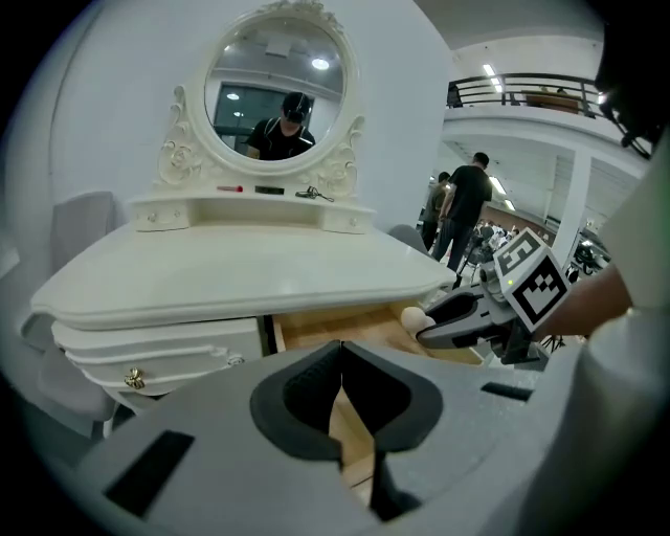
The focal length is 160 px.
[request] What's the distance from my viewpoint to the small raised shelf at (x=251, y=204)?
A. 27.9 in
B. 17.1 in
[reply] B. 17.1 in
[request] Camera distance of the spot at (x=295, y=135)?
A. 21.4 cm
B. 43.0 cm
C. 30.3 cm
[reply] B. 43.0 cm
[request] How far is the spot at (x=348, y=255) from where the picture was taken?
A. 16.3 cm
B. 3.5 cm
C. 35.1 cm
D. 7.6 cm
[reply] C. 35.1 cm
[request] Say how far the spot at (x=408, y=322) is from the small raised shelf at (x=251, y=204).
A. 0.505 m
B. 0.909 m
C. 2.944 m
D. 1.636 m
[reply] A. 0.505 m
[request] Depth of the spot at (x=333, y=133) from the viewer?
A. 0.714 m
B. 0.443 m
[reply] B. 0.443 m
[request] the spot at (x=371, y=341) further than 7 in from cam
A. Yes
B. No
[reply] A. Yes
